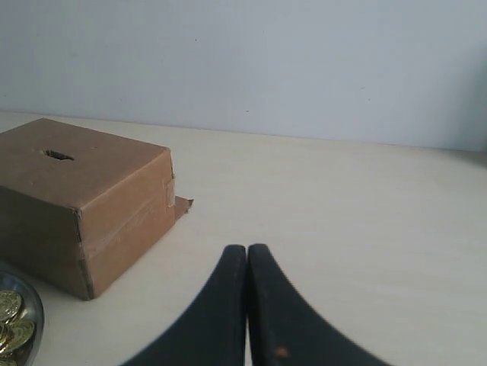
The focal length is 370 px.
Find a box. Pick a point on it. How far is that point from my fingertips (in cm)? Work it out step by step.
Where the fingertips would meet: at (247, 273), depth ≈ 12.0 cm
Box: at (84, 207), depth ≈ 31.6 cm
Ahead = object depth - fingertip depth = 31.6 - 12.0 = 19.6 cm
Right of the fingertips ≈ -13.3 cm
Down from the fingertips ≈ -0.1 cm
Straight-line distance = √(ahead² + right² + down²) = √(19.6² + (-13.3)² + (-0.1)²) = 23.7 cm
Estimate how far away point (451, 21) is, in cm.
54.9
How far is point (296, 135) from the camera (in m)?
0.693
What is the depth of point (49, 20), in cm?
65.8
